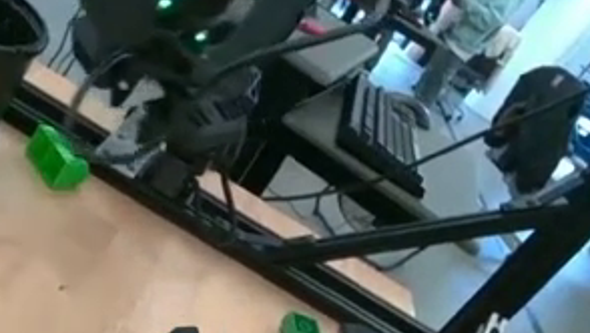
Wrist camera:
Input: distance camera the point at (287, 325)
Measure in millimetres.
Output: 617 millimetres
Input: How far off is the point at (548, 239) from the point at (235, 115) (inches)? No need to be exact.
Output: 13 inches
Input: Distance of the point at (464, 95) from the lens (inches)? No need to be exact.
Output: 189 inches
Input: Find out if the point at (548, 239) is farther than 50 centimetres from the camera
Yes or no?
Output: yes
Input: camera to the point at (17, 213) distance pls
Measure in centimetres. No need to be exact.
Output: 54 centimetres
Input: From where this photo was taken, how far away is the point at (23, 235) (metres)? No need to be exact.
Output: 0.52 metres
